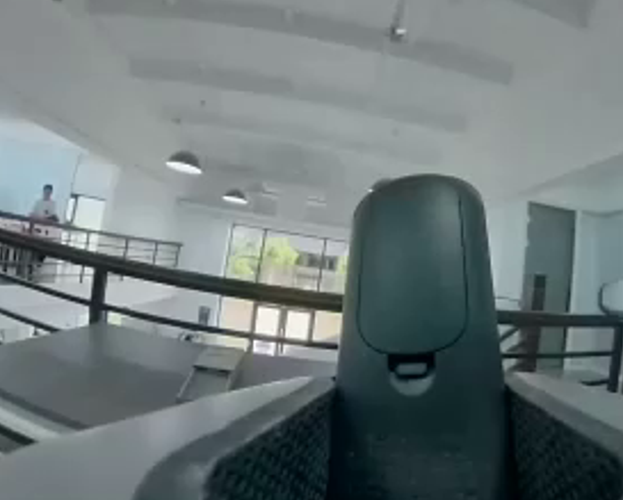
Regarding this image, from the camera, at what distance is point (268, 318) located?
9729mm

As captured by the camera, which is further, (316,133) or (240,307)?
(240,307)

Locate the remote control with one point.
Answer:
[421,437]

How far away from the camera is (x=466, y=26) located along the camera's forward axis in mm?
2937

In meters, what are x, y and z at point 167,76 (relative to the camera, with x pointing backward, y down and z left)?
(-5.310, -2.703, 2.462)

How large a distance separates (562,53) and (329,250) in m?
6.320

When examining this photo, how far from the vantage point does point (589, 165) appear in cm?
243.1

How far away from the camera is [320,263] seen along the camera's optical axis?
8.232 m

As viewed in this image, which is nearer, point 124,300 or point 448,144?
point 448,144

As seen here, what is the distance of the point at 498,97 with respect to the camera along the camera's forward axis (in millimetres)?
4028

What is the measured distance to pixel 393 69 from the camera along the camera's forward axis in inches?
162.61

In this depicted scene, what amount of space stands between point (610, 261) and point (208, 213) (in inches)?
318.94

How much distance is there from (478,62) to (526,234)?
246.2cm

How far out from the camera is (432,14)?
9.651 ft

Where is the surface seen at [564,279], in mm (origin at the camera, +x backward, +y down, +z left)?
(-4119, 538, -3591)

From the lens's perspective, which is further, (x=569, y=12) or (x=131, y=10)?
(x=131, y=10)

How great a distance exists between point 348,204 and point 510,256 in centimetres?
440.2

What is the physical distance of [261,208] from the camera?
8229mm
